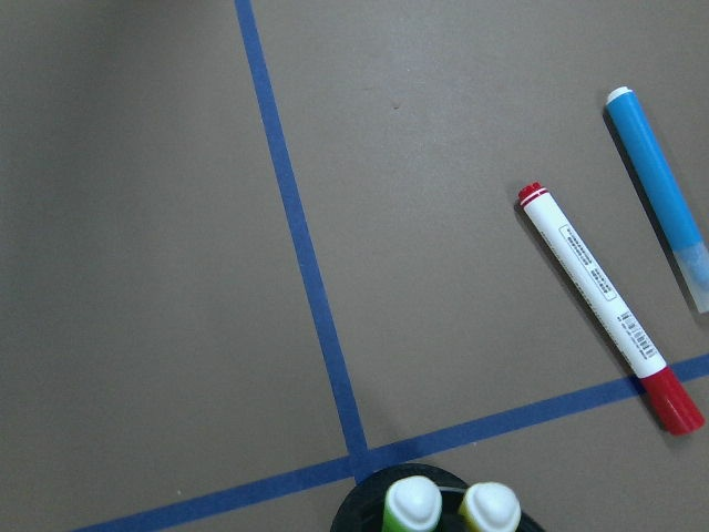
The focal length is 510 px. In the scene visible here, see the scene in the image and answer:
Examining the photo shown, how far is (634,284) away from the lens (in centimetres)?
27.3

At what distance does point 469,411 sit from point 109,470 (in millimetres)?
182

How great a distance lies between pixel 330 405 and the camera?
0.26 m

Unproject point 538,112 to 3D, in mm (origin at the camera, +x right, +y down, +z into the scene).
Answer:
(108, -89, 301)

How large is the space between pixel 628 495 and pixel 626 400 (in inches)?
1.76

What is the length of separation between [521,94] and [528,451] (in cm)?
20.1

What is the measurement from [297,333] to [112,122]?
17.0cm

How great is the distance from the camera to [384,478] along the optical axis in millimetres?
243

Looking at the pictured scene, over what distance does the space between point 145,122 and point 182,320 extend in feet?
0.41

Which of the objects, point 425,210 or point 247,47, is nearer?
point 425,210

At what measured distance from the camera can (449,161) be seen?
0.29 m

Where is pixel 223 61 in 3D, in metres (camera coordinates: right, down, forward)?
(-0.081, -0.125, 0.314)

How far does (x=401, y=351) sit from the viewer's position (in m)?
0.27

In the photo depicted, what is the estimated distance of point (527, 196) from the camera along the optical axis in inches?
10.83

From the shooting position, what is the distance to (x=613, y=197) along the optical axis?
11.26 inches

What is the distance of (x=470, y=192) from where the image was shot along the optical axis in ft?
0.95

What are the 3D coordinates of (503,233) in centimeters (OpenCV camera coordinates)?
(8.2, -1.7, 28.2)

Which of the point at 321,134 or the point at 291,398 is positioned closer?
the point at 291,398

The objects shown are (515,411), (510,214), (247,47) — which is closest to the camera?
(515,411)

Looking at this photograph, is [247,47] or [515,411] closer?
[515,411]

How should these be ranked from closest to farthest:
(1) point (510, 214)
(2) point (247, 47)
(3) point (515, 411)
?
(3) point (515, 411) → (1) point (510, 214) → (2) point (247, 47)

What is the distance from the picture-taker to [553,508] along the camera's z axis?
24.5 cm

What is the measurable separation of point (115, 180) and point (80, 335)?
9.0 centimetres
